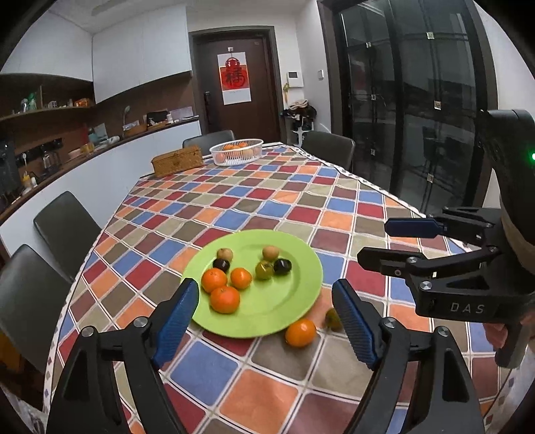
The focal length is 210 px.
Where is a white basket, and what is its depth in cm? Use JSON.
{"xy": [231, 157], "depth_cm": 86.4}
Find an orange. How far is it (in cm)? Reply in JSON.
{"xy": [225, 297], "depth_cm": 25.3}
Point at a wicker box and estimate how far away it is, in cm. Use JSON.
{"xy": [181, 160], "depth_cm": 91.0}
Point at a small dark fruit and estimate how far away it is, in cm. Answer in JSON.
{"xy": [281, 265], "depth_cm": 30.8}
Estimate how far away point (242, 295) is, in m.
0.292
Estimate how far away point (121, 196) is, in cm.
159.1
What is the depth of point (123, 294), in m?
0.305
